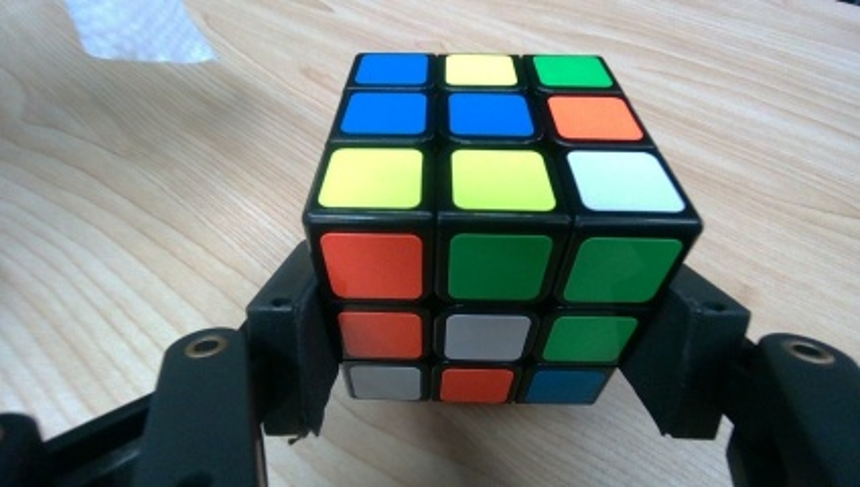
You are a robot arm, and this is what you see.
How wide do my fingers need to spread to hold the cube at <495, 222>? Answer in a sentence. The span of the cube at <495, 222> from edge to edge is 51 millimeters.
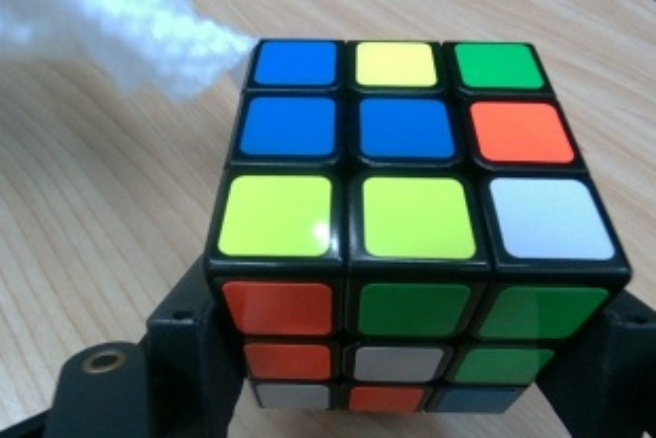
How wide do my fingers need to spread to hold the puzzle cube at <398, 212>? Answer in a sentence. The span of the puzzle cube at <398, 212> from edge to edge is 48 millimeters.
